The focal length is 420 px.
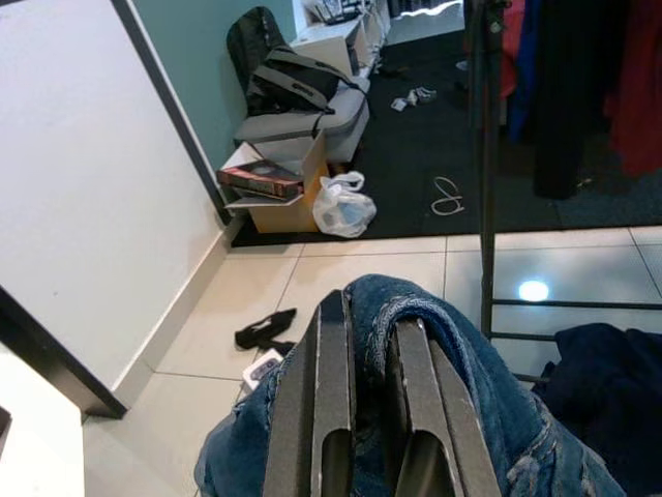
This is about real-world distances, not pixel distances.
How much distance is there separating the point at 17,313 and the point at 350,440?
1.037 meters

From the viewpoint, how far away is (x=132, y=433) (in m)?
1.041

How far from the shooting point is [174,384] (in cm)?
111.9

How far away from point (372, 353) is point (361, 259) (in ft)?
4.060

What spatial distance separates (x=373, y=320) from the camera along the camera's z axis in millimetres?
89

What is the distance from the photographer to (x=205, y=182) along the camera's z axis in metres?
1.396

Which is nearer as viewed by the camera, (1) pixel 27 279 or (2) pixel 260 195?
(1) pixel 27 279

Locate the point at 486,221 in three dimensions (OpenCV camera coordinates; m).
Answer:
(0.220, -0.037, 0.606)

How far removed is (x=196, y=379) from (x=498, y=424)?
114.1 cm

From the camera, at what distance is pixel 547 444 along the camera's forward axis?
106 millimetres

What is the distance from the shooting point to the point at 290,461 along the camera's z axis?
0.065m

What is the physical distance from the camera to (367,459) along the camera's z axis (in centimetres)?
9.0

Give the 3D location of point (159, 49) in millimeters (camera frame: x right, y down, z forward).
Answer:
(-513, -581, 1229)

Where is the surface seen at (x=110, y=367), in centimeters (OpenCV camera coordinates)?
(-56.5, 30.3, 105.4)

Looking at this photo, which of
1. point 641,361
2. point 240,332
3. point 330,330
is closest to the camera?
point 330,330

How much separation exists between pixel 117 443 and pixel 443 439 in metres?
1.199

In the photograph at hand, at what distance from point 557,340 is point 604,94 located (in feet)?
1.679

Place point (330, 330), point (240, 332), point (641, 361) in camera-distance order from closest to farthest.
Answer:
point (330, 330) < point (641, 361) < point (240, 332)

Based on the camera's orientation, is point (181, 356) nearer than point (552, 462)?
No

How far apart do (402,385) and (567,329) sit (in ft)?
3.201

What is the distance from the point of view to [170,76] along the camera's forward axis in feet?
4.147

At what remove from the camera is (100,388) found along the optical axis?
1.012 meters
